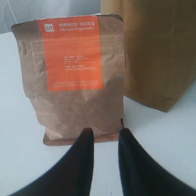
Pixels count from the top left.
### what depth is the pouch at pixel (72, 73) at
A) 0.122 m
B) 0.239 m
B

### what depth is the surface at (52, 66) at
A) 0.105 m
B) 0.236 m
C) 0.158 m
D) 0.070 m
B

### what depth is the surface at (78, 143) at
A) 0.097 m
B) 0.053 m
A

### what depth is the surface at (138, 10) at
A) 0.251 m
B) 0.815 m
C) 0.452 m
A

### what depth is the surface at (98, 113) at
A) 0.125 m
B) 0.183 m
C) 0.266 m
C

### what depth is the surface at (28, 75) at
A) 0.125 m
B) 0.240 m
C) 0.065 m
B

